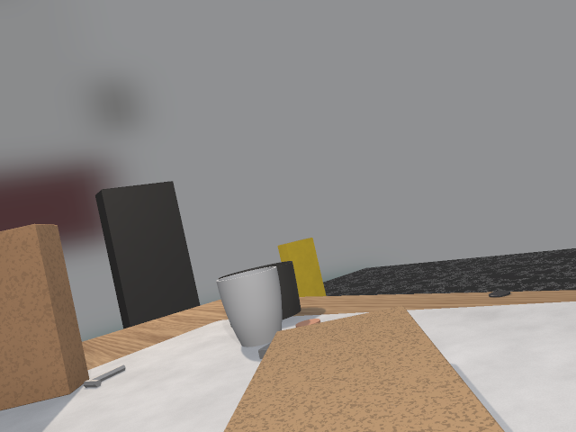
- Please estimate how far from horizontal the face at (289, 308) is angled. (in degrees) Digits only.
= 86
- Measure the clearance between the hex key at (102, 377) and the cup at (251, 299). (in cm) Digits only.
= 13.7
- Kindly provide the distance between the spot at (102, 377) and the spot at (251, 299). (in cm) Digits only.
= 19.2
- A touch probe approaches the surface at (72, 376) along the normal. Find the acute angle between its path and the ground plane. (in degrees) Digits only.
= 0
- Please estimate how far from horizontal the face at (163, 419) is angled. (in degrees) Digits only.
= 0
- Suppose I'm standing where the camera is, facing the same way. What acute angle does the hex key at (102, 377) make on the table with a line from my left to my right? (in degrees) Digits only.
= 61
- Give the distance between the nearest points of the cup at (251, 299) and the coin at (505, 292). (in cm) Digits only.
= 23.1
